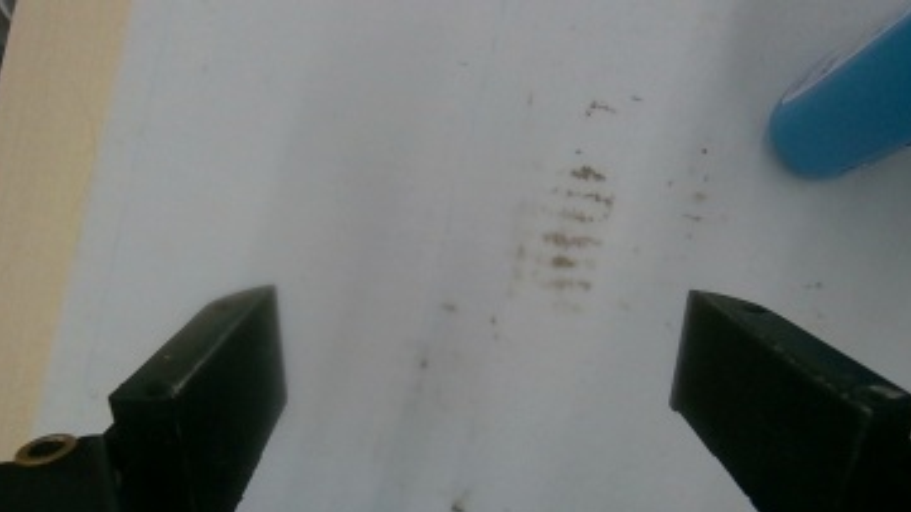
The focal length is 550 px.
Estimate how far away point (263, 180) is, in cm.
29.2
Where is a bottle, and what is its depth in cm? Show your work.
Location: (859, 102)
Opposite edges: (854, 51), (897, 148)
Apparent size = sqrt((897 - 854)^2 + (148 - 51)^2) = 106 px
Actual size ≈ 4.0 cm
Depth = focal length * actual size / apparent size = 550 * 4.0 / 106 = 20.8 cm
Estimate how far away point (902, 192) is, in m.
0.252
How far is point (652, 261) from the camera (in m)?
0.266
